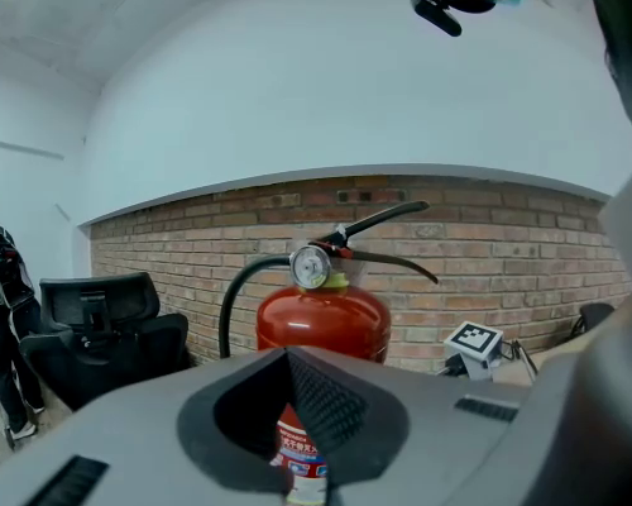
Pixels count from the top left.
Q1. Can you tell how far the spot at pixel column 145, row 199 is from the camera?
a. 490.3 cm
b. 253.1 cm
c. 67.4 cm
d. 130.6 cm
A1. c.

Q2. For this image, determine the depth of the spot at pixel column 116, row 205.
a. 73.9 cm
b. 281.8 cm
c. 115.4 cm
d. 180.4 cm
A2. a.

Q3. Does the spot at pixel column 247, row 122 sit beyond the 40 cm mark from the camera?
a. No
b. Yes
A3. b.

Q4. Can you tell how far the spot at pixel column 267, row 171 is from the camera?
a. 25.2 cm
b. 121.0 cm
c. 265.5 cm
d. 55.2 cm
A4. d.

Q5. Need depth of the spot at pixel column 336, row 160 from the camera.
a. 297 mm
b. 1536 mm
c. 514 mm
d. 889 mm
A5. c.

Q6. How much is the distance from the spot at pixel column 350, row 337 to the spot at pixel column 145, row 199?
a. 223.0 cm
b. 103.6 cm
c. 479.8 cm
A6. b.

